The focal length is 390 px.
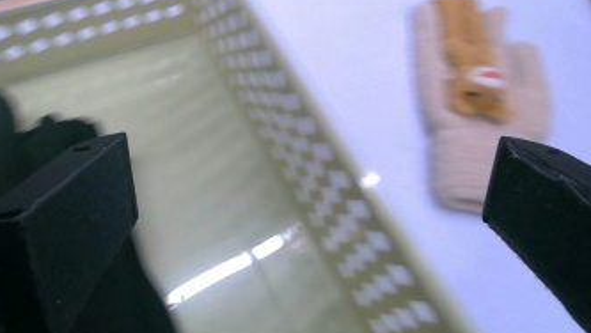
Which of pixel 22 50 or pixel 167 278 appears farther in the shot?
pixel 22 50

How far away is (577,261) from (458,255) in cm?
17.5

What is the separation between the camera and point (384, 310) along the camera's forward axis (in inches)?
7.08

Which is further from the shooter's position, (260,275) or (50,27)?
(50,27)

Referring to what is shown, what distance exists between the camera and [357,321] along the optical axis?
20.3 centimetres

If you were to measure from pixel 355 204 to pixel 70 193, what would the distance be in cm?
12.3

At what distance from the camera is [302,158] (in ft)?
0.652

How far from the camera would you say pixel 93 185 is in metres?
0.073

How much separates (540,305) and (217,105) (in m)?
0.229

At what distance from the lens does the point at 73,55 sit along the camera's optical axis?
25.0cm

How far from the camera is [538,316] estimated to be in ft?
0.723

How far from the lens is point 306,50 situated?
0.969 feet

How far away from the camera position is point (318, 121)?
0.568 ft

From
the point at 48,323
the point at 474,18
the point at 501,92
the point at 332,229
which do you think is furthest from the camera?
the point at 474,18

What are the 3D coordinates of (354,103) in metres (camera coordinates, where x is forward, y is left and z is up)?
(0.276, -0.042, 0.045)

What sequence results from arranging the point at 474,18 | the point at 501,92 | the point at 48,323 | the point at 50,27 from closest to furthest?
1. the point at 48,323
2. the point at 50,27
3. the point at 501,92
4. the point at 474,18

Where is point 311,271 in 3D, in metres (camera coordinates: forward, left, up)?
(0.212, -0.009, -0.058)

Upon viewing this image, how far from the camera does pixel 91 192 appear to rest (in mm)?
73

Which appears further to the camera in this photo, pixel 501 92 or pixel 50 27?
pixel 501 92

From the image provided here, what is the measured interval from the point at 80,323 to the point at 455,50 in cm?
29.2

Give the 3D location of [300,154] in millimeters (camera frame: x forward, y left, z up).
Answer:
(200, -3, 6)

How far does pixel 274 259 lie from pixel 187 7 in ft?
0.599

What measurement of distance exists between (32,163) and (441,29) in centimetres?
29.7
